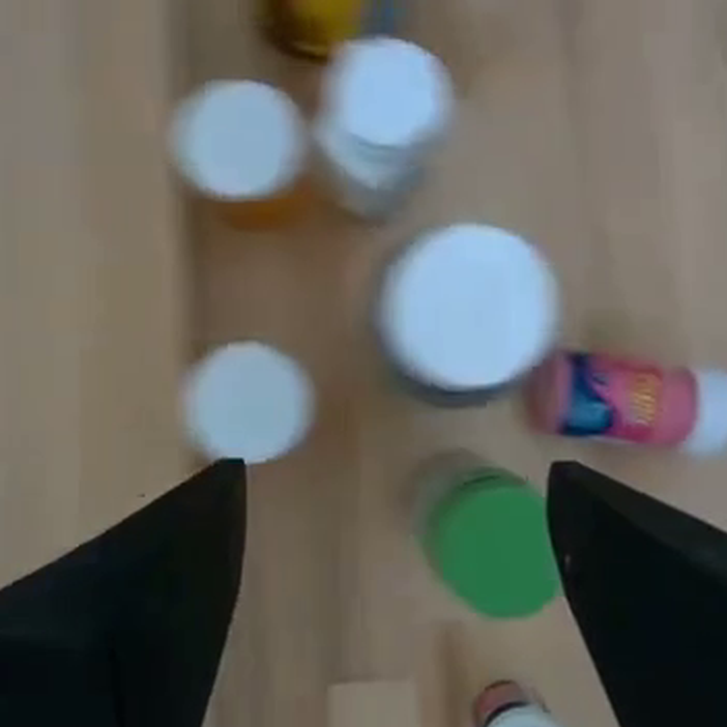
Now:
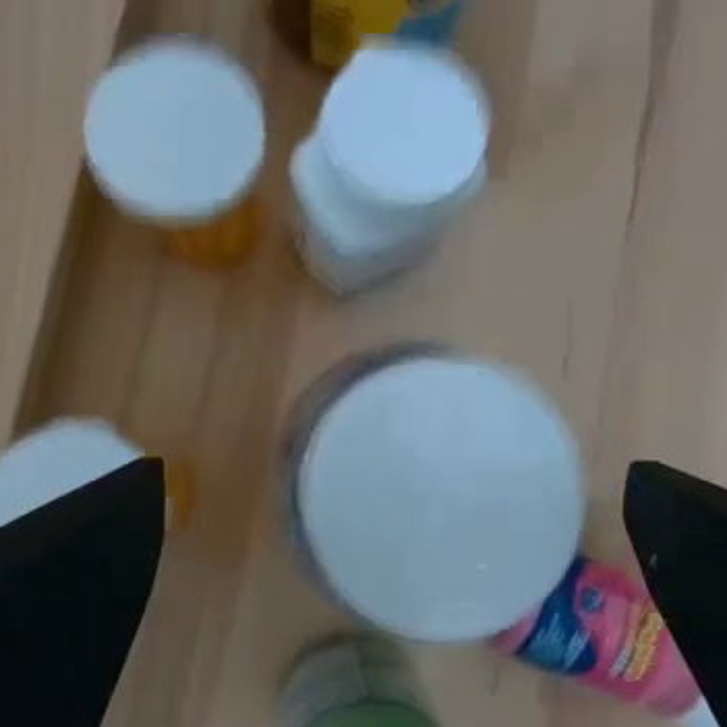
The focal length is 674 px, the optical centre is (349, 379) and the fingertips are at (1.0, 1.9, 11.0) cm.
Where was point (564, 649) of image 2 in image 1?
[593, 418]
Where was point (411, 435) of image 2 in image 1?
[448, 279]
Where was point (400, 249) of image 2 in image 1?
[407, 175]
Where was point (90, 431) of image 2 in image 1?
[246, 348]
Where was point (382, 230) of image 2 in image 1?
[393, 167]
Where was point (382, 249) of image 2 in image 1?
[395, 180]
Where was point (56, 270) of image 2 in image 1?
[187, 253]
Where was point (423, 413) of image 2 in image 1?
[452, 269]
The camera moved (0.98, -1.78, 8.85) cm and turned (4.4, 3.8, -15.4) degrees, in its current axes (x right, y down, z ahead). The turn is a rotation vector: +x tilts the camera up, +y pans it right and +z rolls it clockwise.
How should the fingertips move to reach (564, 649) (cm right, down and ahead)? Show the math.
Match in image 1: (593, 418)
Lens distortion: small
Without the rotation = (593, 418) rotated by (-4.4, -3.8, 15.4) degrees = (521, 525)
Parallax in y = 525 - 649 = -124 px
Pixels from centre = 525 - 379 = 146 px
Depth = (focal length · move down - pixels from centre · move ahead) / parallax = (674 · (-1.78) - 146 · 8.85) / (-124) = (-1199.72 - 1292.1) / (-124) = -2491.82 / (-124) = 20.1 cm
Right of the camera = (x - centre x) · depth / focal length = (564 - 349) · 20.1 / 674 = 6.4 cm
Down from the camera = (y - centre y) · depth / focal length = (649 - 379) · 20.1 / 674 = 8.1 cm
From the fingertips = (right, down, depth) - fingertips = (6.4, 8.1, 20.1) - (1.0, 1.9, 11.0) = (5.4, 6.2, 9.1) cm
Between the fingers? no
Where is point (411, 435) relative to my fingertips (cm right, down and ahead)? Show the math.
Match in image 1: (448, 279)
Lens distortion: small
Without the rotation = (448, 279) rotated by (-4.4, -3.8, 15.4) degrees = (418, 355)
Parallax in y = 355 - 435 = -80 px
Pixels from centre = 355 - 379 = -24 px
Depth = (focal length · move down - pixels from centre · move ahead) / parallax = (674 · (-1.78) - (-24) · 8.85) / (-80) = (-1199.72 - (-212.4)) / (-80) = -987.32 / (-80) = 12.3 cm
Right of the camera = (x - centre x) · depth / focal length = (411 - 349) · 12.3 / 674 = 1.1 cm
Down from the camera = (y - centre y) · depth / focal length = (435 - 379) · 12.3 / 674 = 1.0 cm
From the fingertips = (right, down, depth) - fingertips = (1.1, 1.0, 12.3) - (1.0, 1.9, 11.0) = (0.1, -0.9, 1.3) cm
Between the fingers? no
